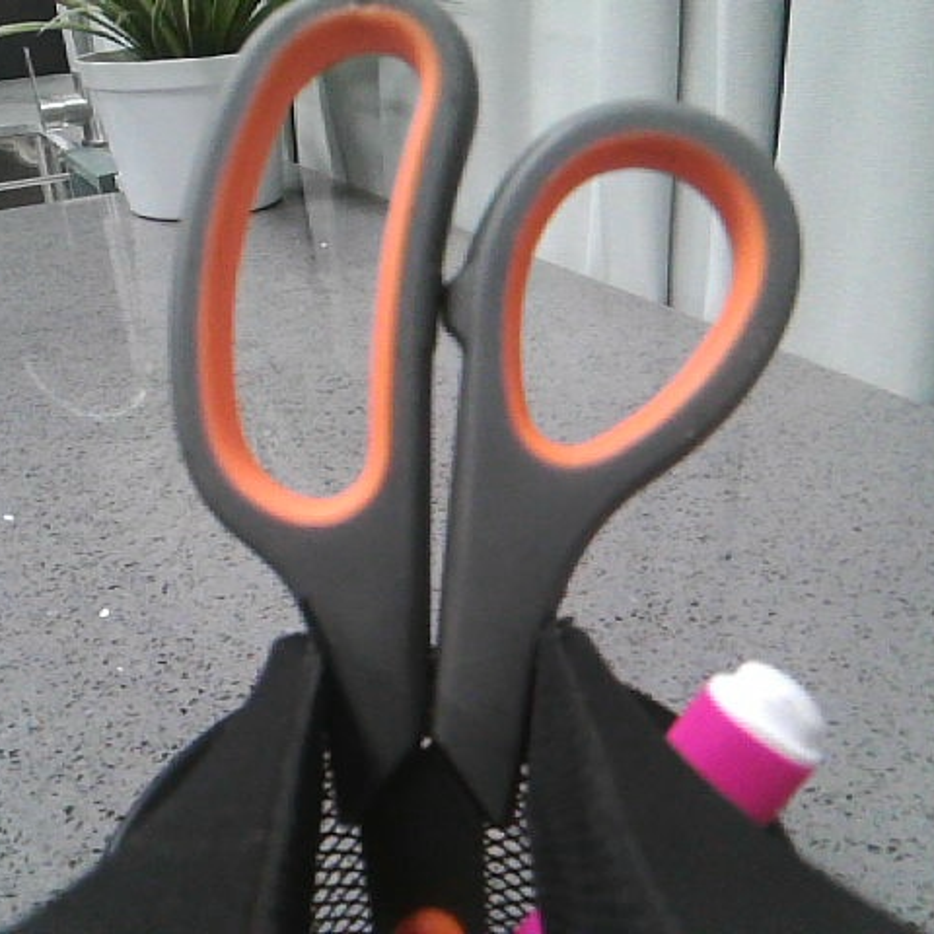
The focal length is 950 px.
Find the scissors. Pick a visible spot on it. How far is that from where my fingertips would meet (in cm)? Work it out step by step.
Where the fingertips would meet: pixel (439, 705), depth ≈ 11.7 cm
Scissors: pixel (532, 495), depth ≈ 11.9 cm
Forward = object depth − fingertip depth = 11.9 − 11.7 = 0.2 cm
Right of the fingertips ≈ 1.2 cm
Down from the fingertips ≈ -2.6 cm
Distance = √(forward² + right² + down²) = √(0.2² + 1.2² + (-2.6)²) = 2.9 cm
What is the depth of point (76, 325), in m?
0.60
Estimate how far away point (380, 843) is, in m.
0.11
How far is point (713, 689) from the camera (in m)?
0.10
